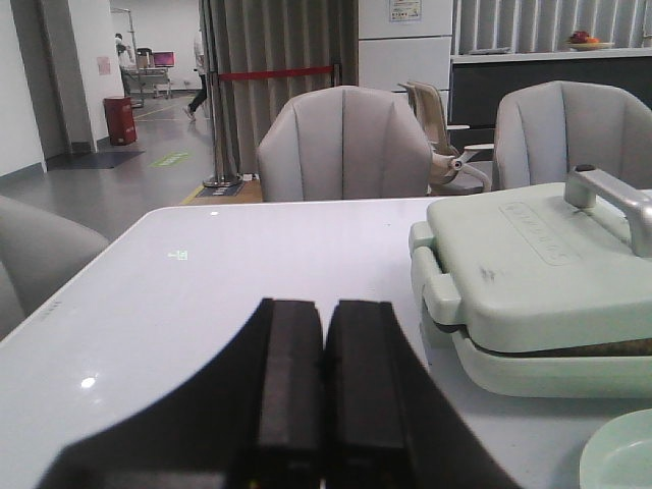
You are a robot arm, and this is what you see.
Determine the distance from the spot at (28,229) to the spot at (611,398).
1. 37 cm 2. 19 cm 3. 72 cm 4. 139 cm
3
In terms of depth, which comes first from the camera: the spot at (307,186) or the spot at (55,266)?
1. the spot at (55,266) 2. the spot at (307,186)
1
quick check: the spot at (28,229) or the spot at (346,170) closer to cam?
1. the spot at (28,229) 2. the spot at (346,170)
1
How distant is the spot at (26,468) from the spot at (245,263)?
1. 36 cm 2. 74 cm
1
What distance is the spot at (245,263) from the camera at?
1. 45 cm 2. 30 cm 3. 102 cm 4. 68 cm
4
what is distance of the spot at (611,398) to the camera
1. 39 cm 2. 21 cm
1
What's the depth to the spot at (26,468)?
1. 23 cm 2. 36 cm 3. 10 cm 4. 15 cm
2
